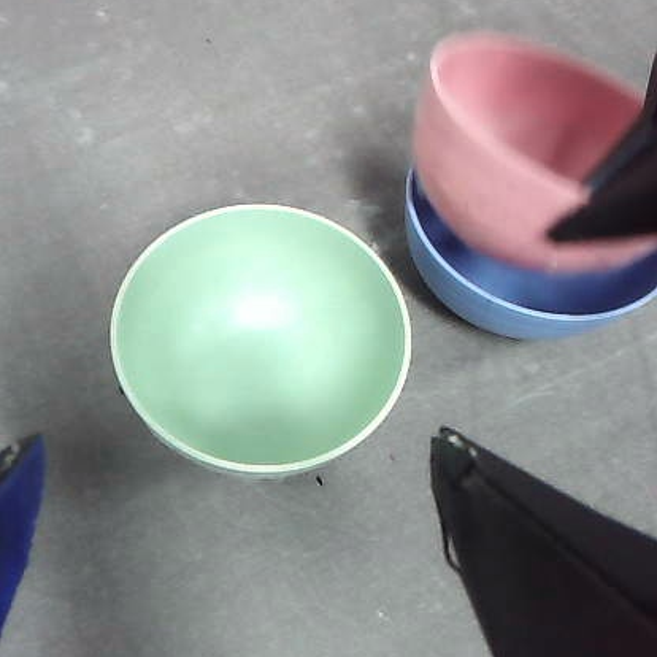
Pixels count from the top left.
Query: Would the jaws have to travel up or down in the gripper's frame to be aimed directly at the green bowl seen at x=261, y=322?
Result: down
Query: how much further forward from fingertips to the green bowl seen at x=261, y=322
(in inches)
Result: 11.3 inches
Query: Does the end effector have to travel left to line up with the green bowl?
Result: no
